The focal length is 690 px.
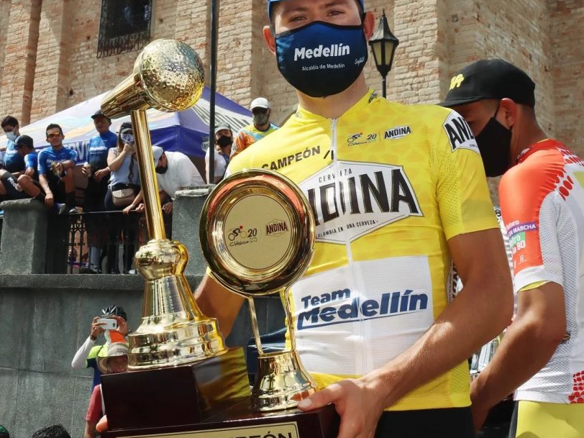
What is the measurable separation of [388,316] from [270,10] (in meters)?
0.92

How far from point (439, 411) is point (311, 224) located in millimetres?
578

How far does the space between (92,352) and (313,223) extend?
6130mm

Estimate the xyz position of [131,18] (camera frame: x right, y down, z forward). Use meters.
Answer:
(-4.13, -5.16, 17.70)

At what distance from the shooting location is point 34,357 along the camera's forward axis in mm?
8651

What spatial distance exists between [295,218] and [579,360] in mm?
1432

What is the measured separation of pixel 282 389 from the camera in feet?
4.63

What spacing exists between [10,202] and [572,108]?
12.5 meters

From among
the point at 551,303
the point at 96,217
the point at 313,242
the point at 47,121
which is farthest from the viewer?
the point at 47,121

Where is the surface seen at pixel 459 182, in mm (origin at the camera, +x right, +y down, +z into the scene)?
(417, -91, 1727)

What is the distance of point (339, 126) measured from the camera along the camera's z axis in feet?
6.33

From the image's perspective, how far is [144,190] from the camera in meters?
1.70

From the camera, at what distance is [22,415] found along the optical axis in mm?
8589

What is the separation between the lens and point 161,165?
323 inches

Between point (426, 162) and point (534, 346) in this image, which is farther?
point (534, 346)

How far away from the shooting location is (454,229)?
66.6 inches

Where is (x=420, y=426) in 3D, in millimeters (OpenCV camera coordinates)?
(304, 491, 1642)

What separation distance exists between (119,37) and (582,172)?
16778 millimetres

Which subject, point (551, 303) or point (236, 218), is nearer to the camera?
point (236, 218)

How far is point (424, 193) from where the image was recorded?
1.73 meters

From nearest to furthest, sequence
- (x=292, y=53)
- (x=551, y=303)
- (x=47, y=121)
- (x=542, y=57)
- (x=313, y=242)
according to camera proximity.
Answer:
(x=313, y=242) < (x=292, y=53) < (x=551, y=303) < (x=47, y=121) < (x=542, y=57)

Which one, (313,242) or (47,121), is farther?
(47,121)

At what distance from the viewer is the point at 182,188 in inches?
313
